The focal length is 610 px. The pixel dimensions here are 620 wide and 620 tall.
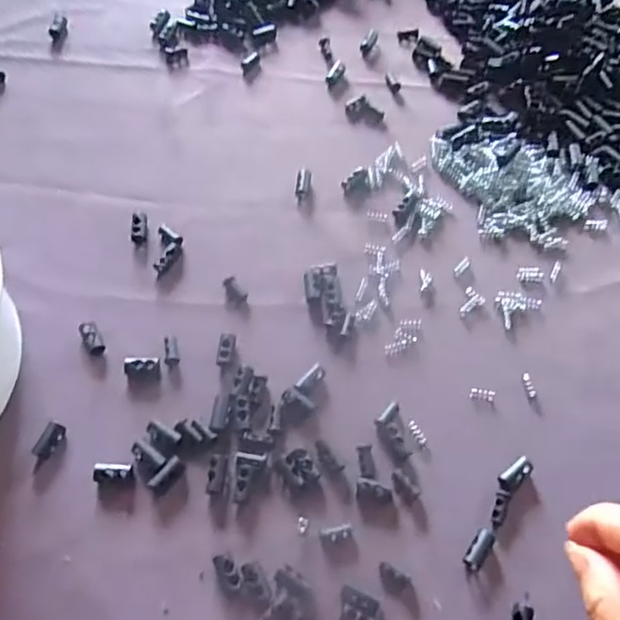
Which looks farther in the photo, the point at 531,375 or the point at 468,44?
the point at 468,44

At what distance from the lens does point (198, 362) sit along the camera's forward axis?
334 mm

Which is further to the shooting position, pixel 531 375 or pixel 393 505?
pixel 531 375

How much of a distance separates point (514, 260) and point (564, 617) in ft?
0.654

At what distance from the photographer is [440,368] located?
1.125 feet

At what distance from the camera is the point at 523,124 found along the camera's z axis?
1.394 ft

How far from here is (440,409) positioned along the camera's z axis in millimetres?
330

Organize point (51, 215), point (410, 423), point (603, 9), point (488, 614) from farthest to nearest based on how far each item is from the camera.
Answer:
point (603, 9), point (51, 215), point (410, 423), point (488, 614)

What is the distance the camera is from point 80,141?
40.4 cm

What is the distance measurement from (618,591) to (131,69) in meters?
0.427

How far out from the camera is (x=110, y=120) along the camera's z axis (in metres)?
0.412

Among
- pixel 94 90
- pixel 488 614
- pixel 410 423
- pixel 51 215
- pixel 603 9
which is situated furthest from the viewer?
pixel 603 9

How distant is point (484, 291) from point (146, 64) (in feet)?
0.945

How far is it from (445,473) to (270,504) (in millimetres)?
91

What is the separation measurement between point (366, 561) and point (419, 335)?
0.127 m

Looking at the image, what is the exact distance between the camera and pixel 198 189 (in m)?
0.392

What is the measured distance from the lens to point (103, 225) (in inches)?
14.62

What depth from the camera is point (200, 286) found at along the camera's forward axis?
360 millimetres

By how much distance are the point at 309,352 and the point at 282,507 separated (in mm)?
86

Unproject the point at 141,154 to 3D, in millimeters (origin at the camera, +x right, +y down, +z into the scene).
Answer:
(-111, -103, 400)

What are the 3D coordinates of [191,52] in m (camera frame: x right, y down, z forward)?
(-0.087, -0.188, 0.444)

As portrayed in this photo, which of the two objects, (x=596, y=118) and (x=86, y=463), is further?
(x=596, y=118)

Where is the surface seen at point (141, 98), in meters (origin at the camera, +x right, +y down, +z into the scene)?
(-0.117, -0.147, 0.421)
